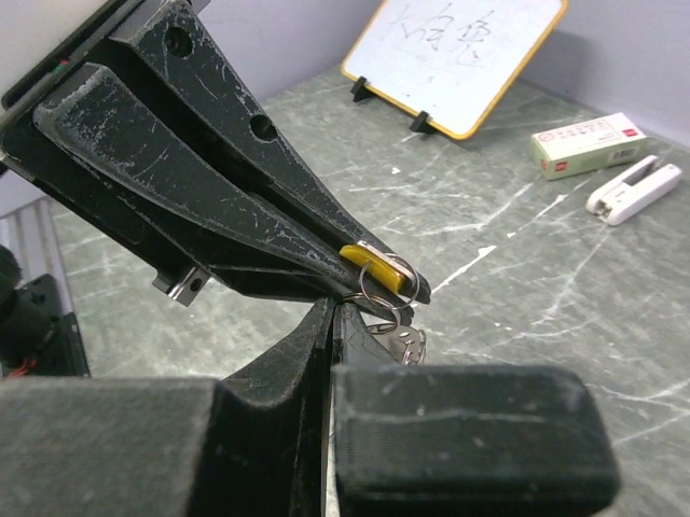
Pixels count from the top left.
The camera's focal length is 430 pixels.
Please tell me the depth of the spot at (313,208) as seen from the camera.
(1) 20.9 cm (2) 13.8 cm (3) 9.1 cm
(2)
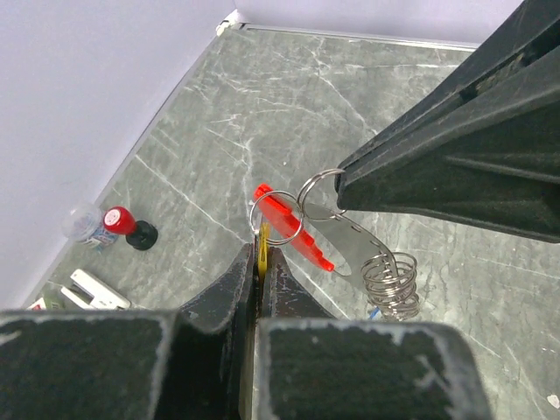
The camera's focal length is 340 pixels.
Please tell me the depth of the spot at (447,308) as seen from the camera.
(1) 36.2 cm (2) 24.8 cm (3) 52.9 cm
(1)
